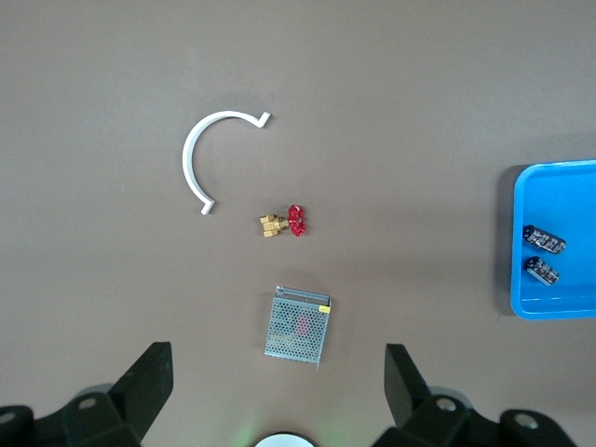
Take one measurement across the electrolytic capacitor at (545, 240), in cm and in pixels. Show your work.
Real span ≈ 6.8 cm
Endpoints: (524, 231), (564, 249)
Apparent span = √((564 − 524)² + (249 − 231)²) = 44 px
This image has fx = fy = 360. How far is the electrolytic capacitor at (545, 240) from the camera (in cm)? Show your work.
Depth = focal length × real span ÷ apparent span = 360 × 6.8 ÷ 44 = 55.6 cm
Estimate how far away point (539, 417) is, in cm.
9.6
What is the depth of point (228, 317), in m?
0.666
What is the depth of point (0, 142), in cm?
62.4
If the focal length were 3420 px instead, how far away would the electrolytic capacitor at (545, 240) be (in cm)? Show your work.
Depth = focal length × real span ÷ apparent span = 3420 × 6.8 ÷ 44 = 528.5 cm
